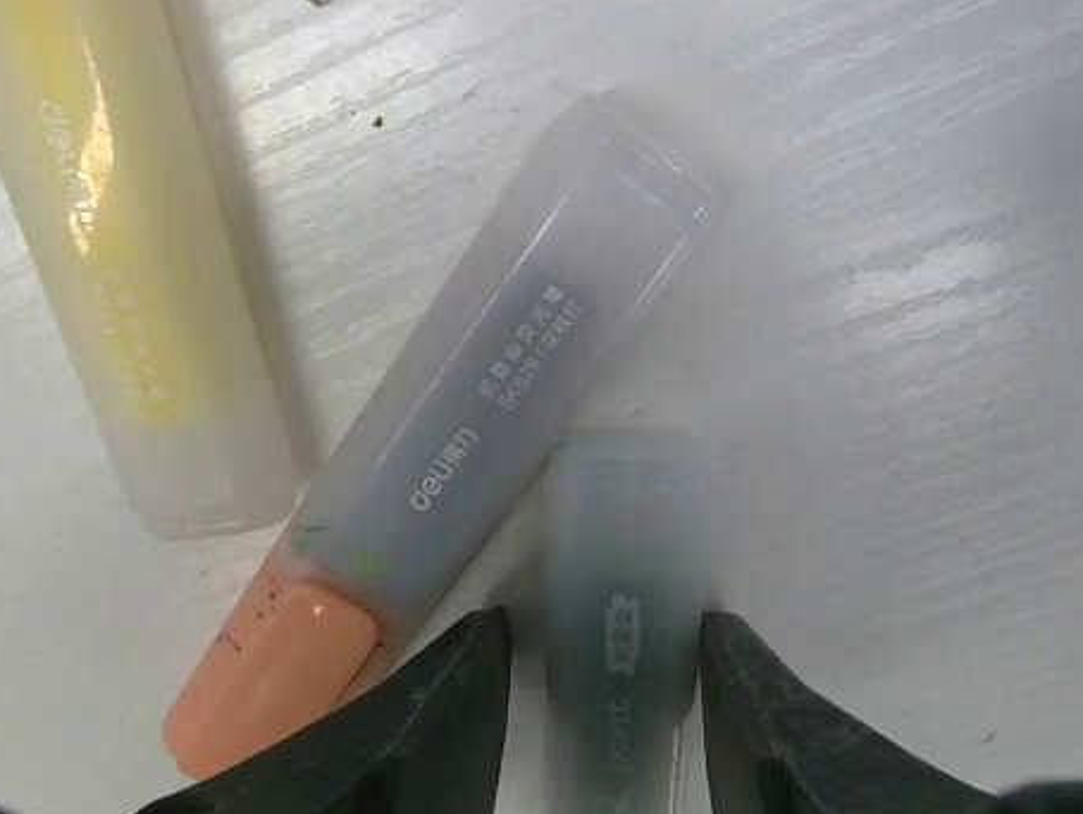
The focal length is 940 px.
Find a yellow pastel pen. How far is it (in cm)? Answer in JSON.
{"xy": [53, 22], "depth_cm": 10.0}
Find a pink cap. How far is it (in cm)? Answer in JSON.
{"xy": [282, 662], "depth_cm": 13.5}
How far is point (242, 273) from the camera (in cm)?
12.3
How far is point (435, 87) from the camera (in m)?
0.115
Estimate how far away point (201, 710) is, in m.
0.141
